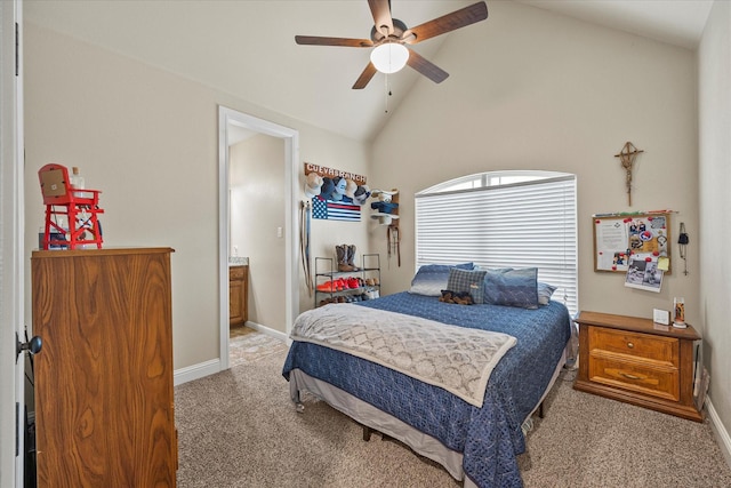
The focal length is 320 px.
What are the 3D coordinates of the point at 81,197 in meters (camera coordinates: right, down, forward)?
(-1.24, -0.20, 1.40)

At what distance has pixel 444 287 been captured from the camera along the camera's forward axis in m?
3.27

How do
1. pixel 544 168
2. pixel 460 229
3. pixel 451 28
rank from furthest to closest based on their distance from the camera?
pixel 460 229 → pixel 544 168 → pixel 451 28

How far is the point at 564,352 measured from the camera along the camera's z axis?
275 cm

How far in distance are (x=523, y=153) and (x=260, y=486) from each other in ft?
11.6

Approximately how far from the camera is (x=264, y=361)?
3312 millimetres

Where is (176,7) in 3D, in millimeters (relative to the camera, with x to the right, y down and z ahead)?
(-1429, -1788, 2430)

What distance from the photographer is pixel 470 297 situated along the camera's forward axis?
2.98m

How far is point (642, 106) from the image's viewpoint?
2.71 meters

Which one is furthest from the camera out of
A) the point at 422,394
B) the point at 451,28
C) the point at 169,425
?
the point at 451,28

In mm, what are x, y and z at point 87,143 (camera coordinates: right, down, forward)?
(-2025, -732, 2340)

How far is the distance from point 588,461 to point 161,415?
2.16 metres

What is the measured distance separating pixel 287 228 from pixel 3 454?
124 inches

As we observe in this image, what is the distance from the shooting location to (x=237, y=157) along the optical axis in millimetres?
4785

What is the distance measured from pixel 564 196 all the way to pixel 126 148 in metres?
3.89

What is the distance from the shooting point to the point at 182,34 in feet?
8.46

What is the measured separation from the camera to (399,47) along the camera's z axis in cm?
216

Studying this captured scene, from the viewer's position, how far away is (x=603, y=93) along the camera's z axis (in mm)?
2891

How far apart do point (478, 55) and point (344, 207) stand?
7.70ft

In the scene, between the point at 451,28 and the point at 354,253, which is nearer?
the point at 451,28

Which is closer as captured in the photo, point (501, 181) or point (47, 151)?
point (47, 151)

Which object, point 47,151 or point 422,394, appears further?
point 47,151

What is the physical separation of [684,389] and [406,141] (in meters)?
3.58
